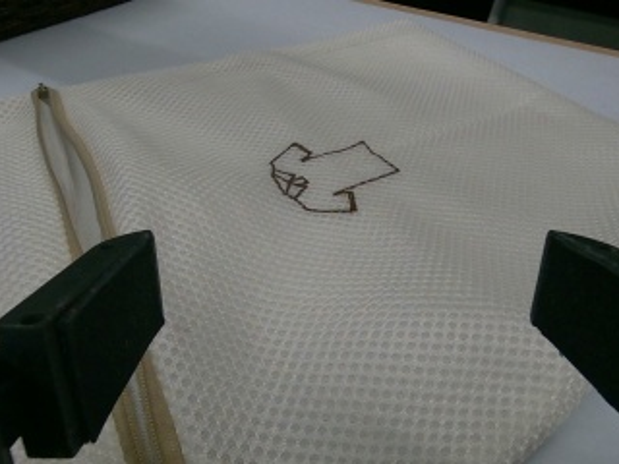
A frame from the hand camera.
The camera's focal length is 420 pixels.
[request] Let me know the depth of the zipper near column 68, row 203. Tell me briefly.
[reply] Close to 7.7 inches.
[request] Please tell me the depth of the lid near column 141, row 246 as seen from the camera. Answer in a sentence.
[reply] I'd need a view that shows the lid, and this one doesn't.
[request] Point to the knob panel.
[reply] I can't tell, because I don't see any knob panel.
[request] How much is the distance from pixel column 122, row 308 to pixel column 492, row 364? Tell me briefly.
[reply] 4.9 inches
